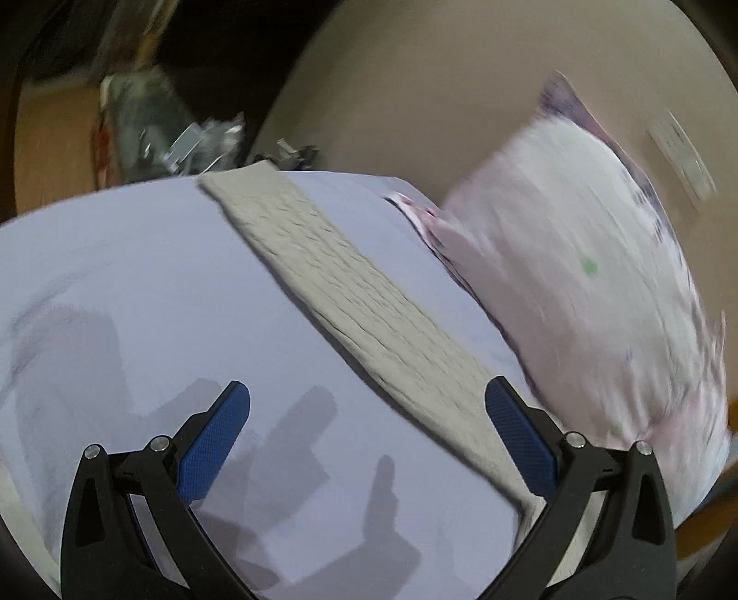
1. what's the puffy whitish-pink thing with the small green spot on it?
It's a pillow.
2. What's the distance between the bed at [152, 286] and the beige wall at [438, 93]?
About 56.9 cm apart.
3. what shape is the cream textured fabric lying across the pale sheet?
It's a long, narrow strip.
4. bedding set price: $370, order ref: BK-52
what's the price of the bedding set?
The bedding set costs $370.
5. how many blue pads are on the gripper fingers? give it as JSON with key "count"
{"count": 2}
